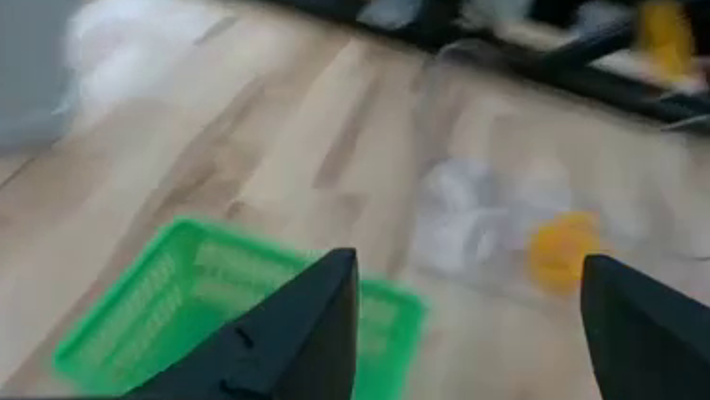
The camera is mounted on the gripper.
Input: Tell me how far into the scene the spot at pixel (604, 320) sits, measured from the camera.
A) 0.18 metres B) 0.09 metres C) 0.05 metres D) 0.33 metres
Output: B
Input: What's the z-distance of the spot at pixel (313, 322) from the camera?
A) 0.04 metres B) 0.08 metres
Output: B
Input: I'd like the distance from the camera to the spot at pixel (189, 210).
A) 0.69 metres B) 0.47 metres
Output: B
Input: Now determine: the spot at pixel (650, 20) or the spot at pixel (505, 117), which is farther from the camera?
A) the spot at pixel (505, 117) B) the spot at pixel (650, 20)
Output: A
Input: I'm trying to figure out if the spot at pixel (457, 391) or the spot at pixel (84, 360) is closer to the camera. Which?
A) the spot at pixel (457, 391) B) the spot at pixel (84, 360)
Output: B
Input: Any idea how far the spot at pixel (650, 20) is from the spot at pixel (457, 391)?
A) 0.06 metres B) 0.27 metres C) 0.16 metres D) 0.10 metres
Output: B
